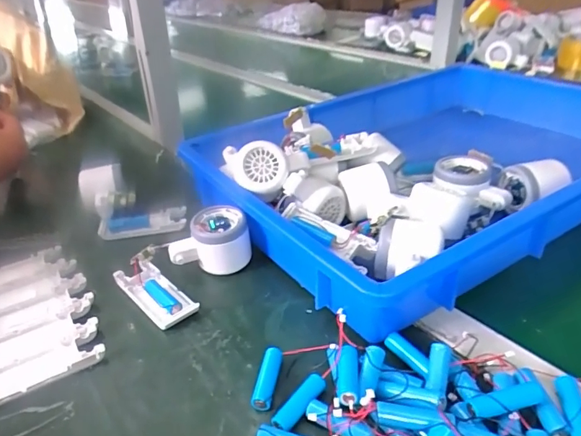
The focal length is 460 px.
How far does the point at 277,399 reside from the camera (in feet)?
1.131

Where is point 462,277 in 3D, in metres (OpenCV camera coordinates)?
(0.141, 0.049, 0.392)

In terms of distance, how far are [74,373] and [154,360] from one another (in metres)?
0.067

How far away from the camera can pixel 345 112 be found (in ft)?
2.363

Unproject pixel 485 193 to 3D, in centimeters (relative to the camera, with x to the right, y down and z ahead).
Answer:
(20.8, -2.6, 51.3)

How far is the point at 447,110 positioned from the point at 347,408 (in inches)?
23.84

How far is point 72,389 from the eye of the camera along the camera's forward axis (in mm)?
357

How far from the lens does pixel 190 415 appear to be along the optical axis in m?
0.337

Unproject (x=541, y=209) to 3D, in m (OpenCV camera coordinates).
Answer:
(0.216, -0.007, 0.416)

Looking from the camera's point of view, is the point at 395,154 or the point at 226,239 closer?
the point at 226,239

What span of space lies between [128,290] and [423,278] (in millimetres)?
278

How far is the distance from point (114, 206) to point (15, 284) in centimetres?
13.6

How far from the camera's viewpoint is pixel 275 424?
1.051ft

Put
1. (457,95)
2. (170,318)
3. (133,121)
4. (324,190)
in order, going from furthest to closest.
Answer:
(133,121) → (457,95) → (324,190) → (170,318)

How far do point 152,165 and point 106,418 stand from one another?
1.499ft

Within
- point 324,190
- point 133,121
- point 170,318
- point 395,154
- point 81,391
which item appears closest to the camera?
point 81,391

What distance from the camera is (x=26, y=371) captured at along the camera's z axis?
376 millimetres

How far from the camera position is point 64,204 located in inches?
33.34

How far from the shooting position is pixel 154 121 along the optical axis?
866 mm

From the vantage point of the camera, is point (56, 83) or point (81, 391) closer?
point (81, 391)

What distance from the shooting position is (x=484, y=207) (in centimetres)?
51.2

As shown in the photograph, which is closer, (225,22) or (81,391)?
(81,391)

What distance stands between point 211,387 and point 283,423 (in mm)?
67
